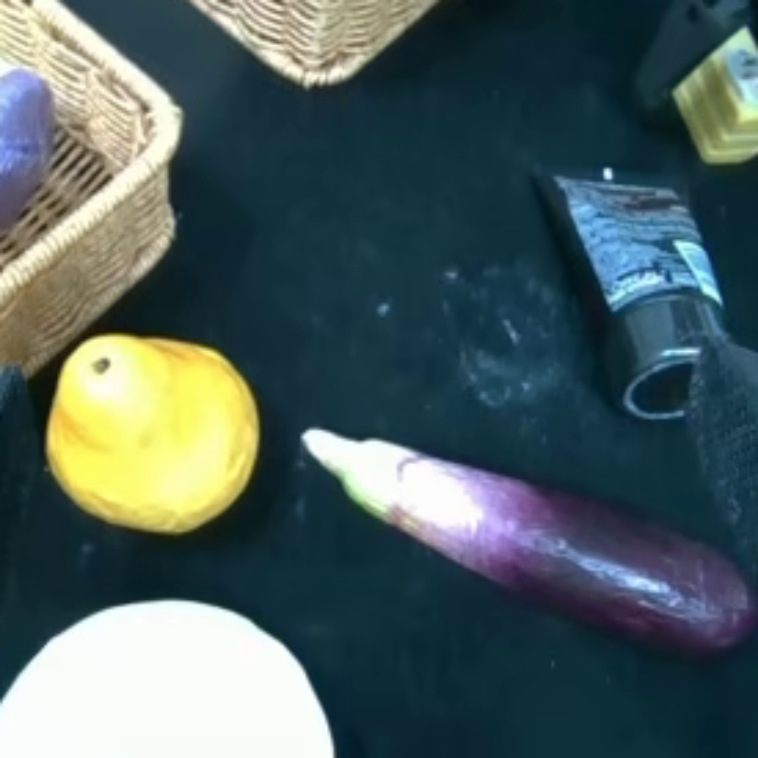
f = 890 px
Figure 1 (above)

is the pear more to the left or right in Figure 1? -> left
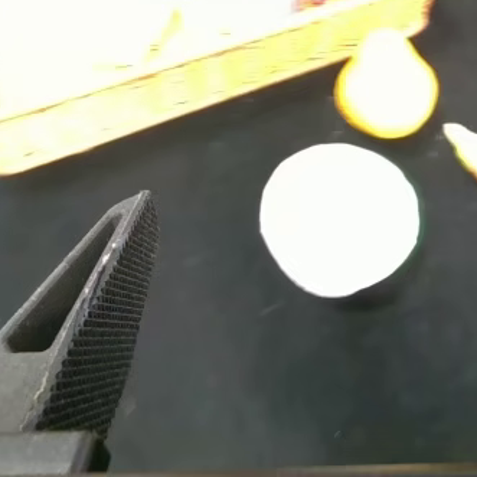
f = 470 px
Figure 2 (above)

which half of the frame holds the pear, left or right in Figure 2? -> right
